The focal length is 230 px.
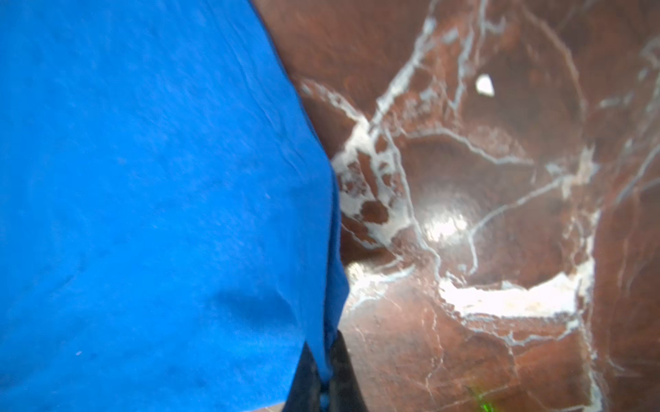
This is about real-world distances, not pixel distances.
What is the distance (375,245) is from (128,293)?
16.1 centimetres

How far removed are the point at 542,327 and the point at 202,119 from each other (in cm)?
19.3

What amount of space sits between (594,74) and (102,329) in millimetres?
299

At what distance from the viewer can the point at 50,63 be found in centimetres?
12.4

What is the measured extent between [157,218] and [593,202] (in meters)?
0.210

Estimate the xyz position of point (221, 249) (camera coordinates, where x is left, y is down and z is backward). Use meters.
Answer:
(0.056, 0.022, -0.131)

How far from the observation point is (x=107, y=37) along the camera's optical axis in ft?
0.376

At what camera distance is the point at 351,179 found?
114mm

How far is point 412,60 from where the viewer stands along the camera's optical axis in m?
0.096

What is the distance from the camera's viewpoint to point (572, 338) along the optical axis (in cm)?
11.2

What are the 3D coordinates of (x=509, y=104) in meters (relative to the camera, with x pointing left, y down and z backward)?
(-0.076, -0.039, -0.093)

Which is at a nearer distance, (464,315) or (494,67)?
(494,67)

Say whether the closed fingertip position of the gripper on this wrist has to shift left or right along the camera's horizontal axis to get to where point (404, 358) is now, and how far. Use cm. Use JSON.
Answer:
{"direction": "right", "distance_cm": 4.9}

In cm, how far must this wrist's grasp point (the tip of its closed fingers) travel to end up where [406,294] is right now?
5.5

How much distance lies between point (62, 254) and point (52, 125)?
80 millimetres

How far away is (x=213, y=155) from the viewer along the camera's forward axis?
0.389ft

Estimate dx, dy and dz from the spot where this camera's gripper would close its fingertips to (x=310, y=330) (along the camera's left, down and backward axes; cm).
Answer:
(0.4, -0.5, 0.3)

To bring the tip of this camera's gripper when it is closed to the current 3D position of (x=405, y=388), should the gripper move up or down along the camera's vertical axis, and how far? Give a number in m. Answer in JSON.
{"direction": "down", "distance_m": 0.052}

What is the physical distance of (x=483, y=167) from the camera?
101 millimetres

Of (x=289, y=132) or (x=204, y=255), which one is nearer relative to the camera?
(x=289, y=132)

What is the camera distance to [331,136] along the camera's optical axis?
0.362 ft

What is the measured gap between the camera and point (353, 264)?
0.125m

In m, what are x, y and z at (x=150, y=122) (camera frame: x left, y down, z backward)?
(0.089, -0.041, -0.120)

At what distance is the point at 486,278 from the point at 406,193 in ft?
0.183

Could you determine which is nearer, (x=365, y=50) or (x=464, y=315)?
(x=365, y=50)
